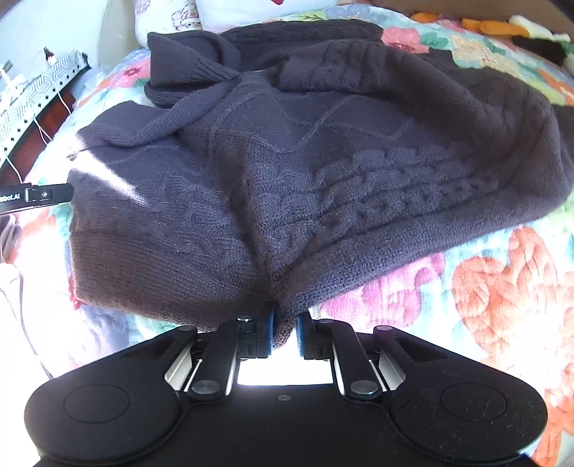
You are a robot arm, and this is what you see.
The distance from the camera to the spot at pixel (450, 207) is 5.8 inches.
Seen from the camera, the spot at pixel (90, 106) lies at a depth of 16.7 inches.
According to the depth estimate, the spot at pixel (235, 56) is 13.0 inches from the camera.
